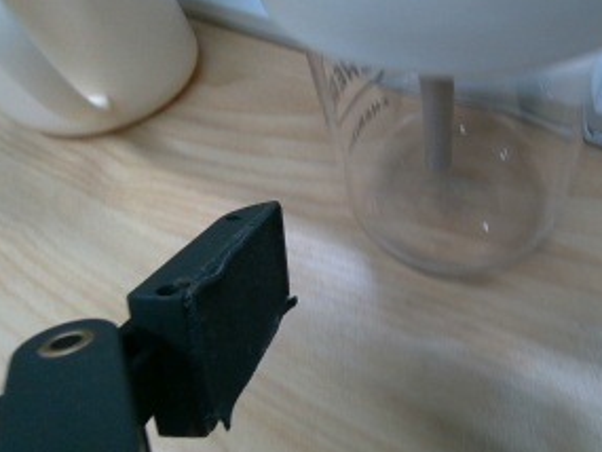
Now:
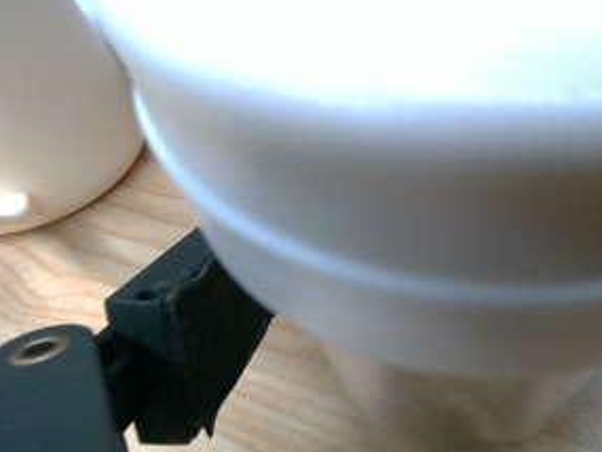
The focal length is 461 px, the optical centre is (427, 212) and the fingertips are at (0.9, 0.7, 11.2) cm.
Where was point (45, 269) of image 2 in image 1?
[119, 162]
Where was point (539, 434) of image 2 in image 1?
[532, 255]
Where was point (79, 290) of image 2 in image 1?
[147, 176]
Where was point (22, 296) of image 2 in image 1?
[102, 180]
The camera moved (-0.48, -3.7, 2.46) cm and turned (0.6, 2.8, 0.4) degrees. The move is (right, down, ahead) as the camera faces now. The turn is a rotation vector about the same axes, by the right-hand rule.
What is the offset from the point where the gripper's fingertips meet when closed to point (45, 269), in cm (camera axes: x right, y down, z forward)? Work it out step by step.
In image 1: (119, 162)
Lens distortion: small
Without the rotation = (119, 162) rotated by (-0.6, -2.8, -0.4) degrees = (85, 168)
Shift in y = 168 − 269 = -101 px
Pixels from centre = 168 − 212 = -44 px
Depth = (focal length × move down − pixels from centre × move ahead) ÷ shift = (461 × (-3.7) − (-44) × 2.46) ÷ (-101) = (-1705.7 − (-108.24)) ÷ (-101) = -1597.46 ÷ (-101) = 15.8 cm
Right of the camera ≈ -13.3 cm
Down from the camera ≈ 2.0 cm
Offset = (right, down, depth) − fingertips = (-13.3, 2.0, 15.8) − (0.9, 0.7, 11.2) = (-14.2, 1.3, 4.6) cm
Between the fingers? no
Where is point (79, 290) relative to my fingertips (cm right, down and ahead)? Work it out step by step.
In image 1: (147, 176)
Lens distortion: small
Without the rotation = (147, 176) rotated by (-0.6, -2.8, -0.4) degrees = (115, 182)
Shift in y = 182 − 290 = -108 px
Pixels from centre = 182 − 212 = -30 px
Depth = (focal length × move down − pixels from centre × move ahead) ÷ shift = (461 × (-3.7) − (-30) × 2.46) ÷ (-108) = (-1705.7 − (-73.8)) ÷ (-108) = -1631.9 ÷ (-108) = 15.1 cm
Right of the camera = (x − centre x) × depth ÷ focal length = (79 − 427) × 15.1 ÷ 461 = -11.4 cm
Down from the camera = (y − centre y) × depth ÷ focal length = (290 − 212) × 15.1 ÷ 461 = 2.6 cm
Offset = (right, down, depth) − fingertips = (-11.4, 2.6, 15.1) − (0.9, 0.7, 11.2) = (-12.3, 1.9, 3.9) cm
Between the fingers? no
